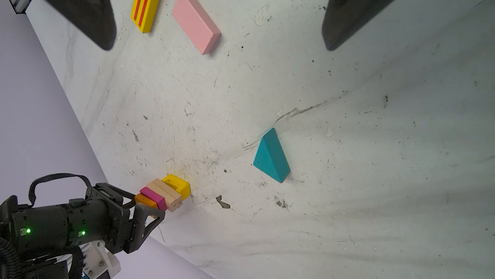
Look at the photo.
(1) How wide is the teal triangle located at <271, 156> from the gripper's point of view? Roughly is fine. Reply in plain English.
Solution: Best guess: 4cm.
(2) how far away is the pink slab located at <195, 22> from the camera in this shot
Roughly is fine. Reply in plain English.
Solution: 24cm, roughly.
